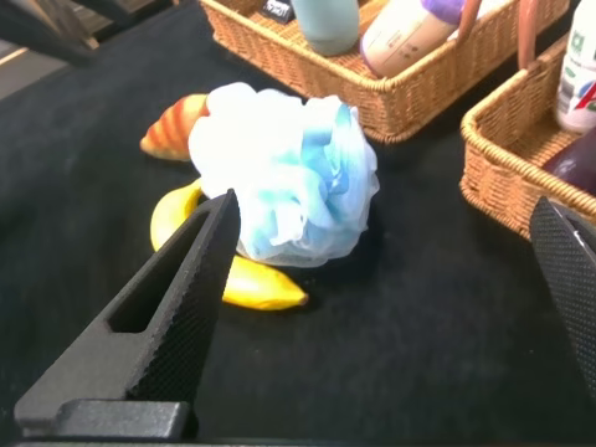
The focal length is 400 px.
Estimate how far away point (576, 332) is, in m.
0.10
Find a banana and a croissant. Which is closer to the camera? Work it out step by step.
Banana: at (260, 289), depth ≈ 29.6 cm
Croissant: at (165, 140), depth ≈ 42.4 cm
Compare the depths: 29.6 < 42.4
Closer: banana
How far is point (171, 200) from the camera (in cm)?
36.6
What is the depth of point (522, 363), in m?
0.26
